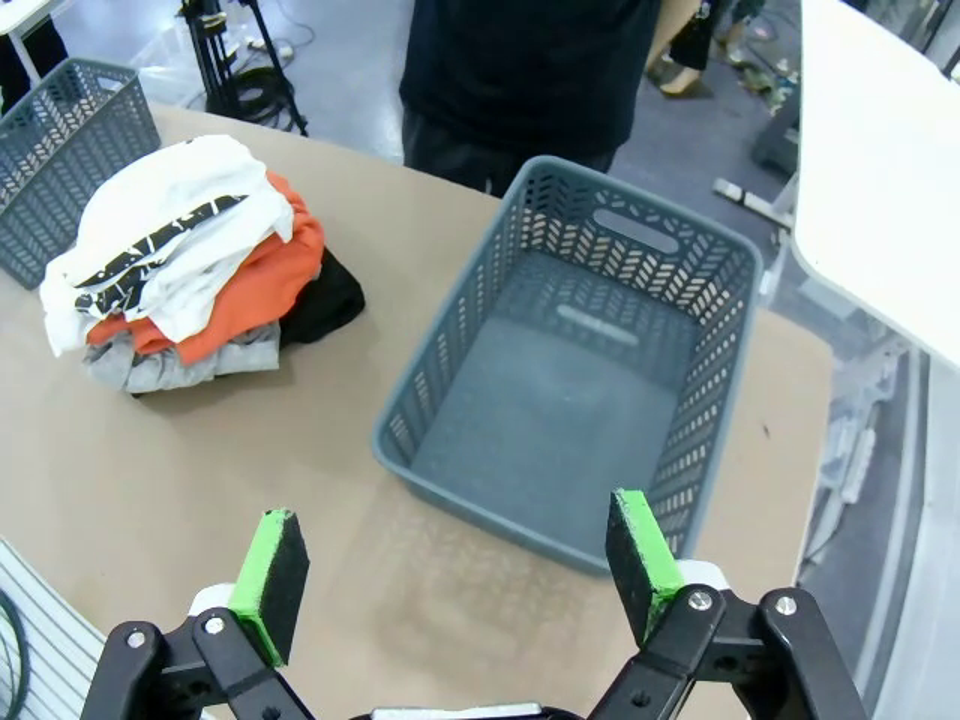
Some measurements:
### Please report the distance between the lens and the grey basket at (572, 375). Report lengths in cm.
The camera sees the grey basket at (572, 375) at a depth of 50.2 centimetres.

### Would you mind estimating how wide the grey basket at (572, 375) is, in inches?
The grey basket at (572, 375) measures 8.7 inches across.

